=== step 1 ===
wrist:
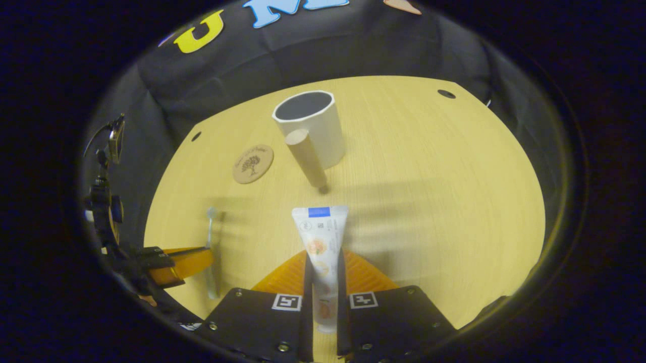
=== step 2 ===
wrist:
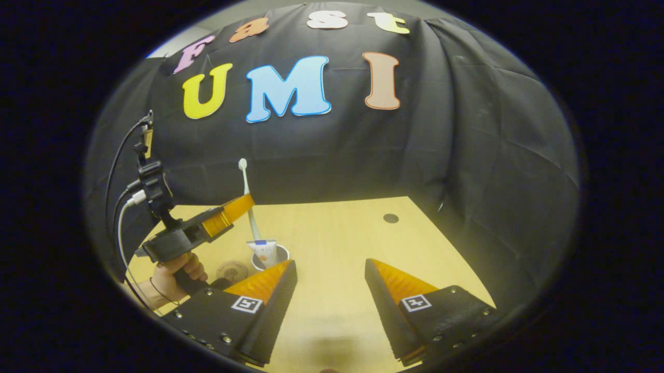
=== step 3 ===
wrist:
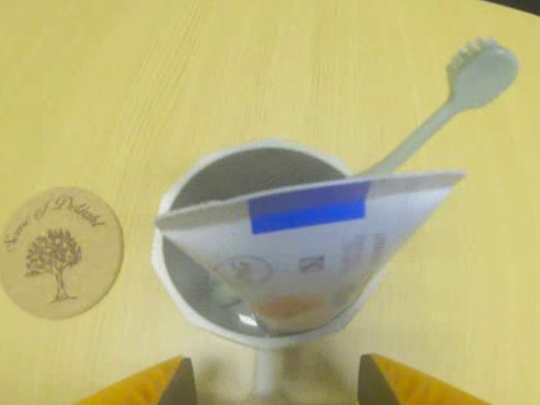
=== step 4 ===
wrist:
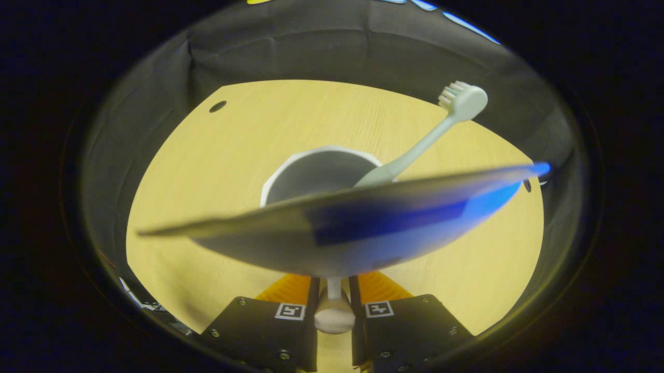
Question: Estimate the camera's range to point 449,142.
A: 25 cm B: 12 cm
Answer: A

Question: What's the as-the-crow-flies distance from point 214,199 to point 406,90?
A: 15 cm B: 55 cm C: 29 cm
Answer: B

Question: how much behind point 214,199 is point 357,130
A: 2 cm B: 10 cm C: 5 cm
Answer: C

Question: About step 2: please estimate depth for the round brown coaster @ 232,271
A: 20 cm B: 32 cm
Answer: B

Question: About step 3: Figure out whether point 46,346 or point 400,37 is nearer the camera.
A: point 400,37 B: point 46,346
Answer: B

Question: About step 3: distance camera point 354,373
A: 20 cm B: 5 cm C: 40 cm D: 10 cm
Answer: A

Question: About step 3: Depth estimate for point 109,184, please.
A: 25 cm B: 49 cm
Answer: A

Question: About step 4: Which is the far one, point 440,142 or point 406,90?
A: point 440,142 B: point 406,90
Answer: B

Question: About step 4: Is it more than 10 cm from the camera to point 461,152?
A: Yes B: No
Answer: A

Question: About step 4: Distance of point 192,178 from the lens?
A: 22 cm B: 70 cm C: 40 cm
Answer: A

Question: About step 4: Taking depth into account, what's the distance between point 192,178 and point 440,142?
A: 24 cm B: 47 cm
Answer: B

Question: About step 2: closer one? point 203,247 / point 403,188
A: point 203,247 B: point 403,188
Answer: A

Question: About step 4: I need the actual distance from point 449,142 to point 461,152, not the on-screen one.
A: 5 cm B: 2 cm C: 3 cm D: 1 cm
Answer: C

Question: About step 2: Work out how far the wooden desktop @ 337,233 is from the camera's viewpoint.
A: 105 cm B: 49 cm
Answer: B

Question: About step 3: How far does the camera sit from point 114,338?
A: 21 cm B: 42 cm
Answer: A

